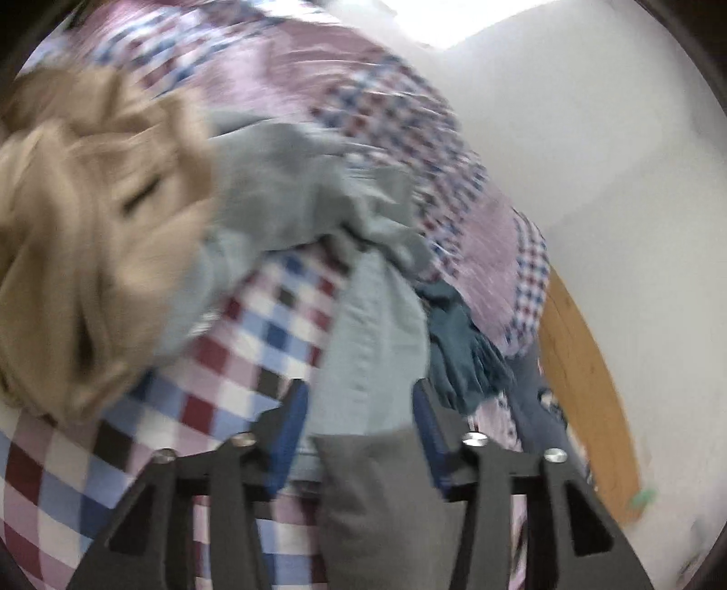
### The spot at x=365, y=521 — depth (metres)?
0.147

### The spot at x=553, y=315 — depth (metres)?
1.057

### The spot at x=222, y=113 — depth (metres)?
0.207

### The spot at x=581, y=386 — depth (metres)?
0.833

